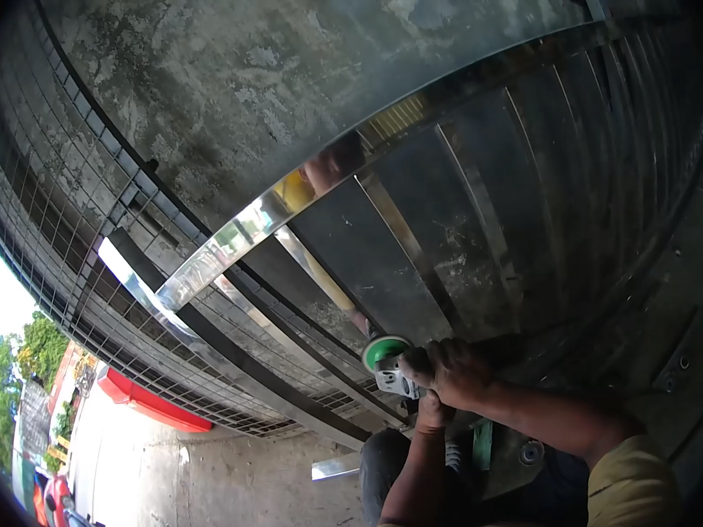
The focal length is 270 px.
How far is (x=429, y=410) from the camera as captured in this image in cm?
37.5

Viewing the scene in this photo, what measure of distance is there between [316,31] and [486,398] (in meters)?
0.651

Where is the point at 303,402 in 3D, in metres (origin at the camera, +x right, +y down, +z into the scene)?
(-0.104, 0.301, 0.523)

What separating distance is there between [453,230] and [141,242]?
2.570 ft

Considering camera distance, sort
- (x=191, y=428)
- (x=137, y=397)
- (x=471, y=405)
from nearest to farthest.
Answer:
(x=471, y=405), (x=137, y=397), (x=191, y=428)

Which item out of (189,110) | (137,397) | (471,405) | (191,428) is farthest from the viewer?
(191,428)

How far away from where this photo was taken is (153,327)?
2.007ft

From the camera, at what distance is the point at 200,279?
357 mm

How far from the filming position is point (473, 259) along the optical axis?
2.409ft

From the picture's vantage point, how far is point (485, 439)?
0.631m

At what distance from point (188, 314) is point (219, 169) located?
0.941ft

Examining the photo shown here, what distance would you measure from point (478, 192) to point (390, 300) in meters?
0.484

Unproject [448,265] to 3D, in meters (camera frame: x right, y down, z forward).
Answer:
(0.272, 0.008, 0.724)

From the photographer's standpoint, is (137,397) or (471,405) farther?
(137,397)

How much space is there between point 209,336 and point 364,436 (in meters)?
0.474

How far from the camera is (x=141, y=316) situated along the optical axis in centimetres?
58.0

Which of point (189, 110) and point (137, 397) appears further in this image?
point (137, 397)

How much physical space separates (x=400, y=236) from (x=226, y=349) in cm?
36.0

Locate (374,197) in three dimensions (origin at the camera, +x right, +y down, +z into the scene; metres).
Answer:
(0.030, -0.086, 0.343)

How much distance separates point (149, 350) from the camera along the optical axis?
62.1 cm

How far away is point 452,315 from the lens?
45.1cm

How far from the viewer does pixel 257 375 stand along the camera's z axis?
472 millimetres
